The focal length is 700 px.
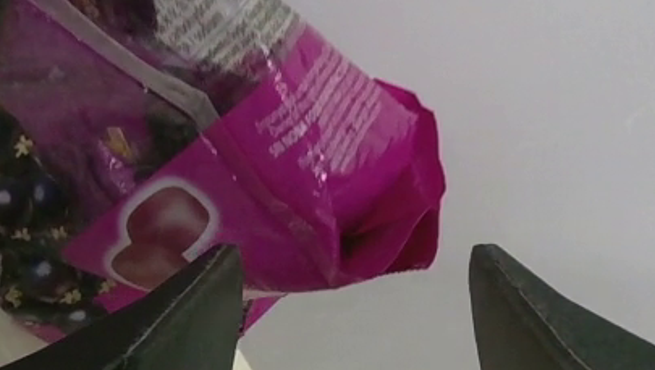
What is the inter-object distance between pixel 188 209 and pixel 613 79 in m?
0.217

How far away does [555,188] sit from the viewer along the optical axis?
0.335 meters

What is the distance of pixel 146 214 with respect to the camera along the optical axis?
6.43 inches

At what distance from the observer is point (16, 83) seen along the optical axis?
0.152m

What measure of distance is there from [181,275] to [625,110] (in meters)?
0.248

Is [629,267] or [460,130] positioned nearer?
[460,130]

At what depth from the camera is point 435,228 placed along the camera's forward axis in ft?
0.563

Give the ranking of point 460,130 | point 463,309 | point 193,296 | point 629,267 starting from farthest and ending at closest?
1. point 463,309
2. point 629,267
3. point 460,130
4. point 193,296

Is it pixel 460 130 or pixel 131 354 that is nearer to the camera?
pixel 131 354

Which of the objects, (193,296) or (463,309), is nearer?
(193,296)

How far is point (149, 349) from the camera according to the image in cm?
9.0

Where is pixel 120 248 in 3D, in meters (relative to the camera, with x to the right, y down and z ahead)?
(-0.049, 0.015, 0.170)

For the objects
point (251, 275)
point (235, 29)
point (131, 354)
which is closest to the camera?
point (131, 354)

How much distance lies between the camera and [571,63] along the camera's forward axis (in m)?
0.299

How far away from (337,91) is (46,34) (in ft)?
0.200

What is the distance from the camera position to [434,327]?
15.86 inches

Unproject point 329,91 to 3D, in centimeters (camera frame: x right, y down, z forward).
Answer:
(0.1, -2.1, 15.4)

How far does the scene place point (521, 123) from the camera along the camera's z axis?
31.9 cm

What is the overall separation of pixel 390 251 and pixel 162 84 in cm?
6.3

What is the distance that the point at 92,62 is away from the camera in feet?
0.474

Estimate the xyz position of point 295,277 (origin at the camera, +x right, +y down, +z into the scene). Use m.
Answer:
(-0.007, 0.021, 0.162)

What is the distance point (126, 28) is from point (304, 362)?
1.099 feet
